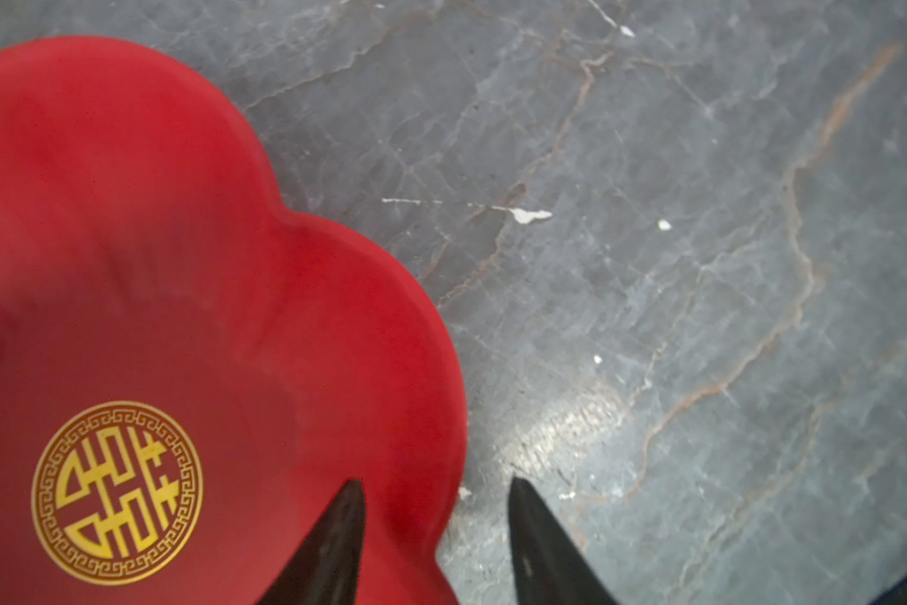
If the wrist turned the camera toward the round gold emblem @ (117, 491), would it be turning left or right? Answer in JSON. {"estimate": "left"}
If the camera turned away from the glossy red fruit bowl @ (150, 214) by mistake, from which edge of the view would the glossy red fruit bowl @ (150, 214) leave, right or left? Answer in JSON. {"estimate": "left"}
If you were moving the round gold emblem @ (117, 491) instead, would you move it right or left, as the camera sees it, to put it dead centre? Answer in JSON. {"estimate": "right"}
